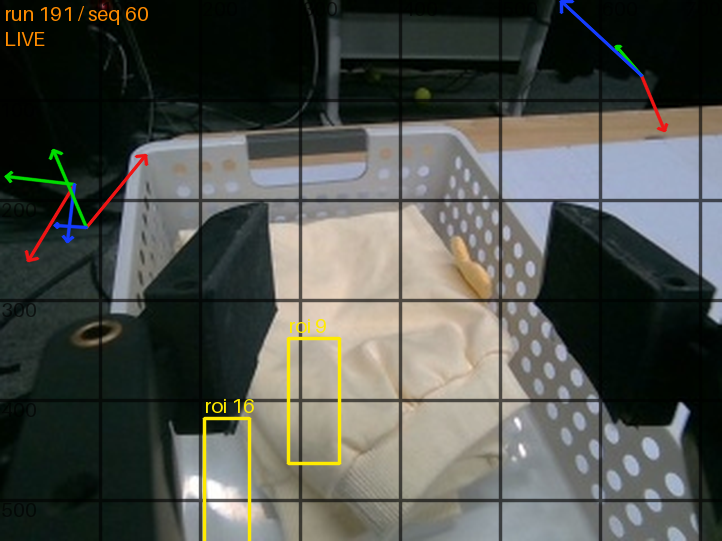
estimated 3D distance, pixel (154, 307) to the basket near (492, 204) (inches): 9.6
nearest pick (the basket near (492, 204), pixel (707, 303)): pixel (707, 303)
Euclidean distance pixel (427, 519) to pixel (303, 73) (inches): 67.2
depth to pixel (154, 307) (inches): 3.0
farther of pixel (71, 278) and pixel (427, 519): pixel (71, 278)
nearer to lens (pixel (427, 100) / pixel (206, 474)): pixel (206, 474)
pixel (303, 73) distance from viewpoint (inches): 67.3
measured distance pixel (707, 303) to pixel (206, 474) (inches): 9.1
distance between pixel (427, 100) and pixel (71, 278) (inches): 54.2
